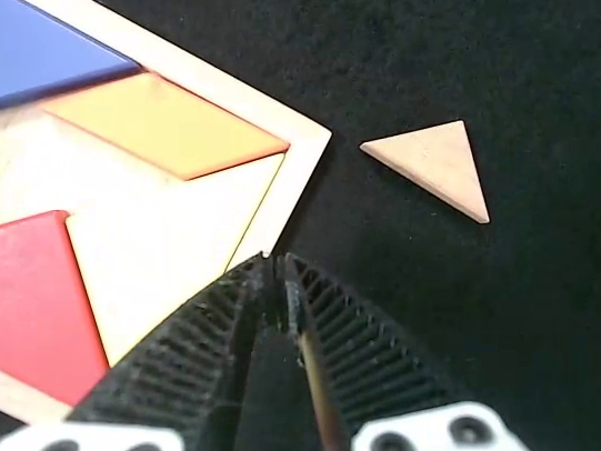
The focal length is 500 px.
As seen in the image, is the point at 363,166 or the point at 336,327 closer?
the point at 336,327

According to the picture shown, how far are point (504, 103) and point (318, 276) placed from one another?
10.0cm

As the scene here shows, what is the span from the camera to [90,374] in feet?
0.52

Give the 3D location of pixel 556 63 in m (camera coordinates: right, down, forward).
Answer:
(0.091, -0.057, 0.175)

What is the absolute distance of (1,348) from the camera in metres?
0.16

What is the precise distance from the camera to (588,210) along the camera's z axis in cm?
17.5

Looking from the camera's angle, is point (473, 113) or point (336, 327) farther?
point (473, 113)

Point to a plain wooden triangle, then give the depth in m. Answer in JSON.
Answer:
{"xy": [433, 166], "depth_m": 0.166}

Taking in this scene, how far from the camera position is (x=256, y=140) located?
6.38 inches

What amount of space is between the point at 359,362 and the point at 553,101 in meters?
0.13

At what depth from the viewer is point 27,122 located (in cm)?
16.2

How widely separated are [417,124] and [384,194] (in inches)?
1.06

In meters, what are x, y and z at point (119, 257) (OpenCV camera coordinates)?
(-0.057, 0.010, 0.162)

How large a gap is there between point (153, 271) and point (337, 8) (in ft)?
0.35

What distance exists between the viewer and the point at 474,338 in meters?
0.17

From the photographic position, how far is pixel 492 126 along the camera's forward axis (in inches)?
6.82

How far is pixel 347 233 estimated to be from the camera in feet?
0.56
